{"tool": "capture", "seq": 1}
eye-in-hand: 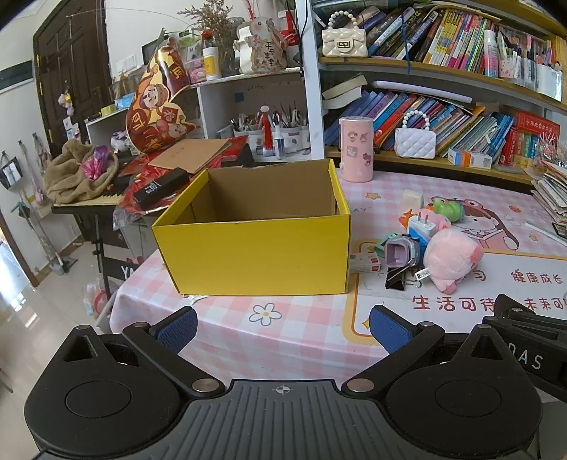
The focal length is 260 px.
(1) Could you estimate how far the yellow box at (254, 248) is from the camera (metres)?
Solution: 0.312
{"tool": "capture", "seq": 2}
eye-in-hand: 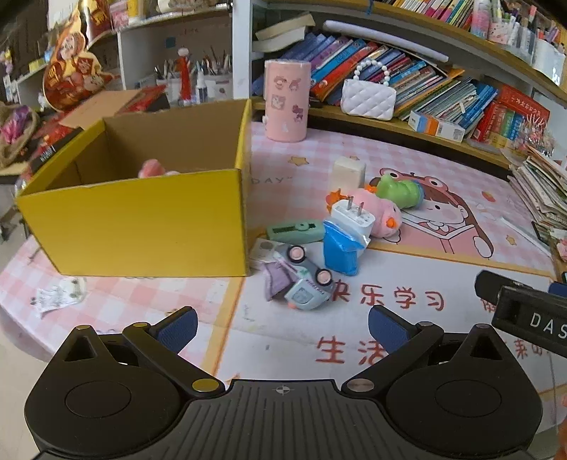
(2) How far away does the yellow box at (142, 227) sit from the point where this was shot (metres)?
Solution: 0.205
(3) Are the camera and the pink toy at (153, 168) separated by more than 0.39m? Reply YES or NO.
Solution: NO.
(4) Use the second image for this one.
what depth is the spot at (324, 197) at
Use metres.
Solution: 0.372
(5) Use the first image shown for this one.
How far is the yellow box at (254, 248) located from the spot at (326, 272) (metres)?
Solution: 0.095
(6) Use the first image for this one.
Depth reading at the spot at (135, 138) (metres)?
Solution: 0.834
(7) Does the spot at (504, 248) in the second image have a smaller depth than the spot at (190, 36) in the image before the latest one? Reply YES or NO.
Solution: YES.
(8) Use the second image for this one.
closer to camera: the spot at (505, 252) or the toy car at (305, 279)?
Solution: toy car at (305, 279)
